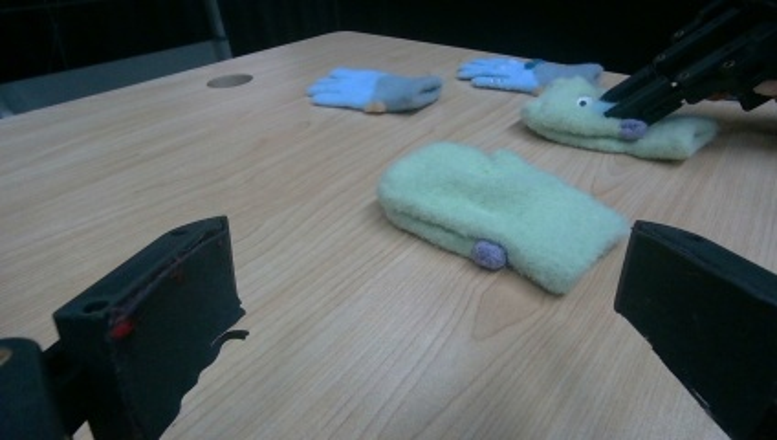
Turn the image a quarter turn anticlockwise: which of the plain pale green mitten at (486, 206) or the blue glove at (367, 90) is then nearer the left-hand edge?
The blue glove
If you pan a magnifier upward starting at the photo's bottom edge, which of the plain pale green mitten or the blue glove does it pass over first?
The plain pale green mitten
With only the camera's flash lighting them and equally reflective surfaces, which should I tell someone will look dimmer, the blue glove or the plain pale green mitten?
The blue glove
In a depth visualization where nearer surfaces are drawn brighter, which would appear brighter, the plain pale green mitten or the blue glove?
The plain pale green mitten
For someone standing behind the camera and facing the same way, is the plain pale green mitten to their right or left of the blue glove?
Right
